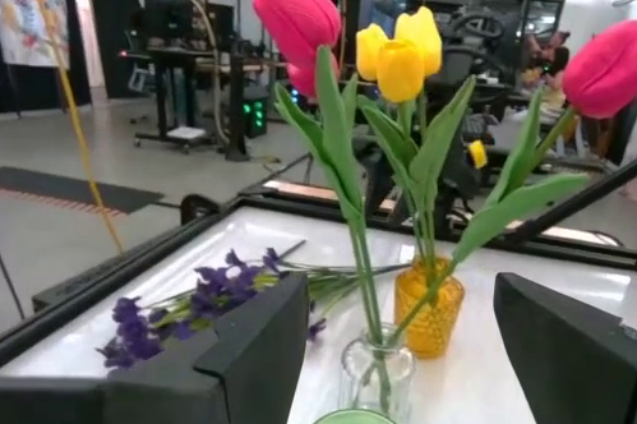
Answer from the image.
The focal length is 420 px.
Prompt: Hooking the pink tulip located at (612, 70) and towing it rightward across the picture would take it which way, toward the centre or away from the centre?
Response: Away from the centre

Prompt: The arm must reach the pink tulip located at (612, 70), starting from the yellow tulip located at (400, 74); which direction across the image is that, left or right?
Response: Right

